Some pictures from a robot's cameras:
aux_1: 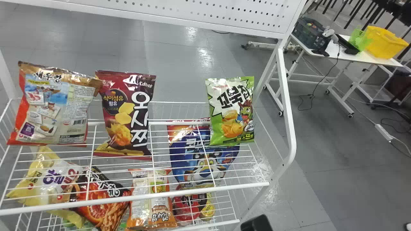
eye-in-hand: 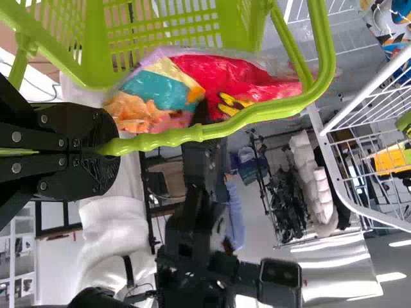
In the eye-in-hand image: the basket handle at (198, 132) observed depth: 16.1 cm
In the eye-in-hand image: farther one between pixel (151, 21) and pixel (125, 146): pixel (151, 21)
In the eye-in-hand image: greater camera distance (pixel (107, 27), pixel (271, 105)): pixel (107, 27)
